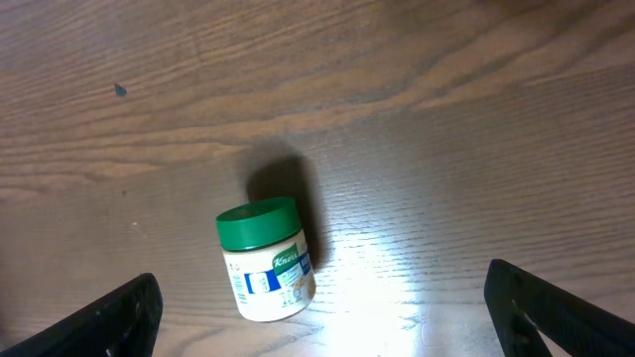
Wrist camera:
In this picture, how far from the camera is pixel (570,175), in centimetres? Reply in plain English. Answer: The z-distance from the camera to pixel (570,175) is 22.3 centimetres.
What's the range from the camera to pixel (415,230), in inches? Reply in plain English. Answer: Relative to the camera, pixel (415,230) sits at a depth of 10.3 inches.
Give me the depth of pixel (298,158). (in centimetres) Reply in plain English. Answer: In camera coordinates, pixel (298,158) has a depth of 27.7 centimetres.
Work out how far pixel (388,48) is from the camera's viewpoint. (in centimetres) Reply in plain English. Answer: Pixel (388,48) sits 24.0 centimetres from the camera.
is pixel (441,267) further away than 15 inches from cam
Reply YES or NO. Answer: NO
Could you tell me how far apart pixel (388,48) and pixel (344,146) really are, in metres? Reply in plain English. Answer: A string stretched from pixel (388,48) to pixel (344,146) would measure 0.081 metres.
